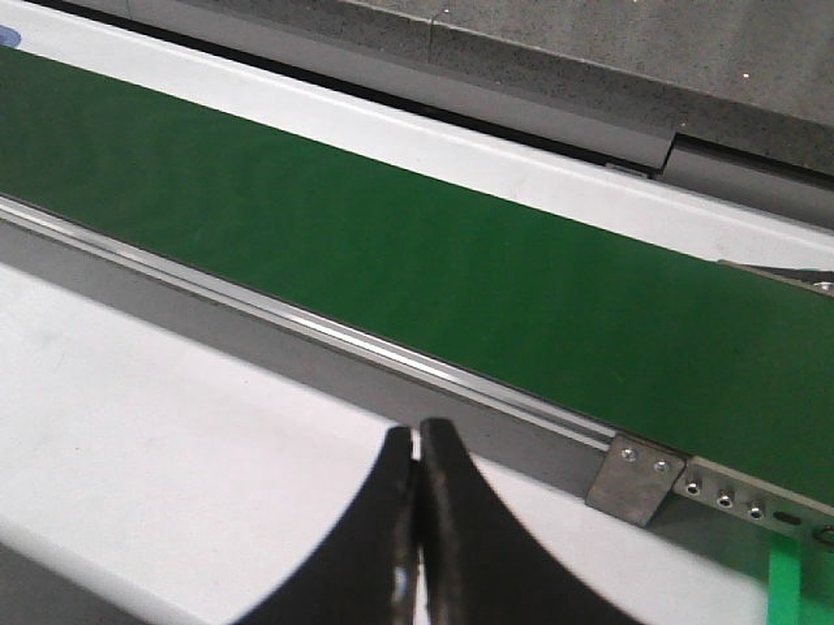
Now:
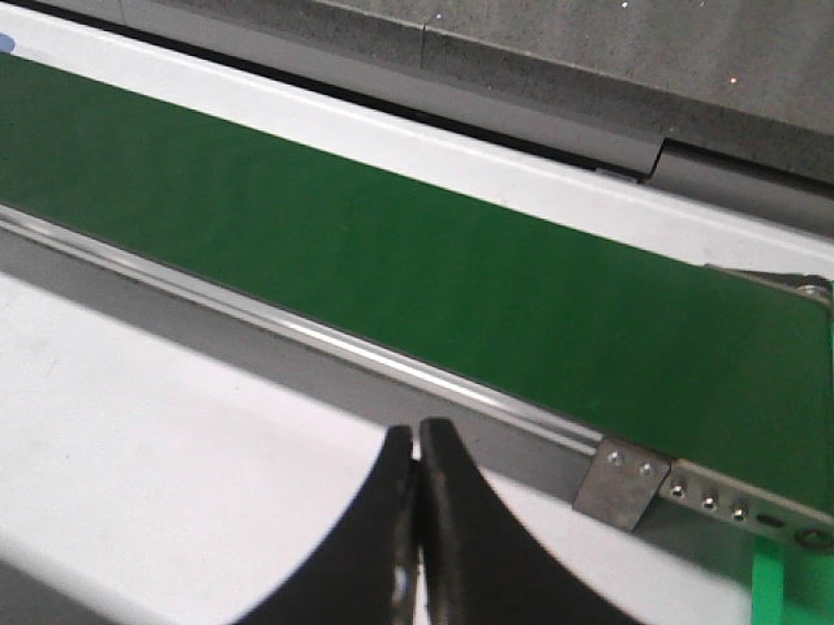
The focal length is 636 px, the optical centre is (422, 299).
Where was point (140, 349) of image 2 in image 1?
[147, 343]
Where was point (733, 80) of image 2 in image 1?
[745, 75]
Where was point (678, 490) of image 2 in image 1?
[693, 486]
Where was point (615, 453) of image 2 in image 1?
[629, 450]
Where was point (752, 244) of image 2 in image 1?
[764, 240]
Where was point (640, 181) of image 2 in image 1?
[651, 177]
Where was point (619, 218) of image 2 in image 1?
[629, 213]
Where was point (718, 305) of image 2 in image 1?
[732, 300]
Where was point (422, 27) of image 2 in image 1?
[430, 22]
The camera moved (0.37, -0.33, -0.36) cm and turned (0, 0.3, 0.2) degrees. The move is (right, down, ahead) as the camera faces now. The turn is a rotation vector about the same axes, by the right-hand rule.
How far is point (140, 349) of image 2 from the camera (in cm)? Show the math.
In image 1: (147, 343)
Lens distortion: small
With the camera's turn undone = (147, 343) rotated by (0, -0.3, -0.2) degrees = (143, 344)
Parallax in y = 344 − 349 = -5 px, too small to triangulate
Depth by eye ≈ 41.4 cm
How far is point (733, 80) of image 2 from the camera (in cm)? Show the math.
In image 1: (745, 75)
Lens distortion: small
With the camera's turn undone = (745, 75) rotated by (0, -0.3, -0.2) degrees = (740, 74)
Parallax in x = 740 − 733 = 7 px, too small to triangulate
Depth by eye ≈ 46.9 cm
